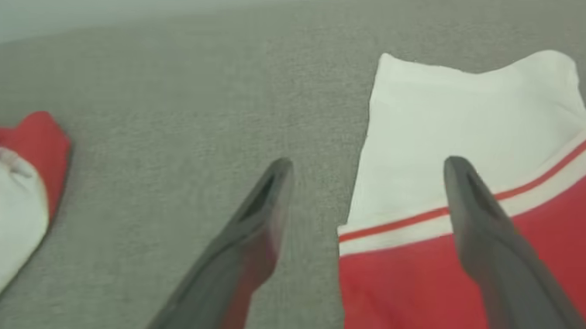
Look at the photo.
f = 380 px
[request] What is the distance between the camera and the spot at (x=216, y=299) (centimeters)? Round it. Use a full sentence.
[reply] The camera is separated from the spot at (x=216, y=299) by 7 cm.
[request] From the camera, how far is the spot at (x=142, y=34) (centimeters)? Round it. Use a full sentence.
[reply] The distance between the lens and the spot at (x=142, y=34) is 31 cm.
[request] Let me know the depth of the spot at (x=46, y=201). Measure in centimeters. Round it. Use a full sentence.
[reply] Measured from the camera, the spot at (x=46, y=201) is 22 cm away.
[request] Say the depth of the spot at (x=329, y=118). Measure in centimeters. Round it. Use a full sentence.
[reply] The distance between the lens and the spot at (x=329, y=118) is 23 cm.
[request] quick check: the spot at (x=277, y=49) or the spot at (x=445, y=320) closer to cam? Use a full sentence.
[reply] Between the spot at (x=445, y=320) and the spot at (x=277, y=49), the nearer to the camera turns out to be the spot at (x=445, y=320).
[request] Determine whether the spot at (x=219, y=24) is located at a distance greater than 40 cm from the camera. (yes/no)
[reply] no
